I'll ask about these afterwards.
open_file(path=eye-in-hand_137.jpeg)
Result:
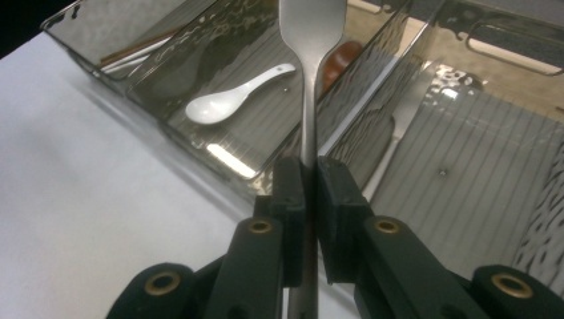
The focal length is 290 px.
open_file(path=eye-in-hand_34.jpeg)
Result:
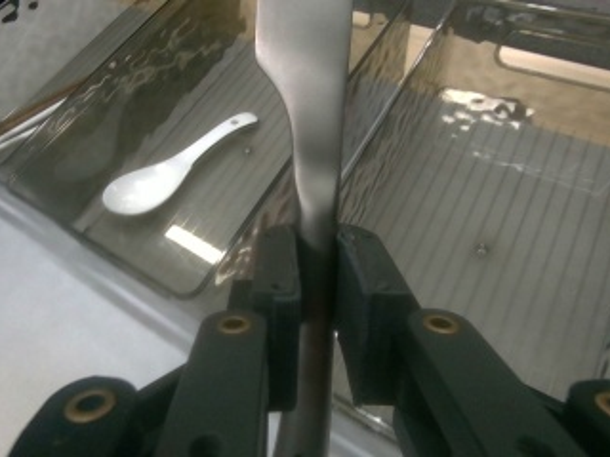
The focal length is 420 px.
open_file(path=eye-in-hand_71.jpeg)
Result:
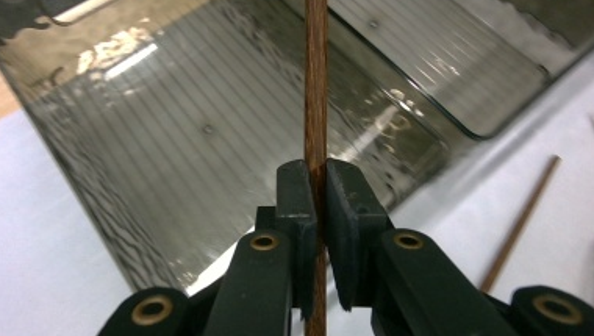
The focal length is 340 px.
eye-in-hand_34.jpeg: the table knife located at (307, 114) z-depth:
9.3 cm.
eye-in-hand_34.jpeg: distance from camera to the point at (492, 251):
26.6 cm.
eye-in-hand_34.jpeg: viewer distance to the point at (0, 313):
28.2 cm.
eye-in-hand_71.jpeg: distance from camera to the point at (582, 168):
24.8 cm.
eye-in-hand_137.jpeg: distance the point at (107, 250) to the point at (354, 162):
24.6 cm.
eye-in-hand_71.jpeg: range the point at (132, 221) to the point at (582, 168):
31.2 cm.
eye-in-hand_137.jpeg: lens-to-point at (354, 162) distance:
27.8 cm.
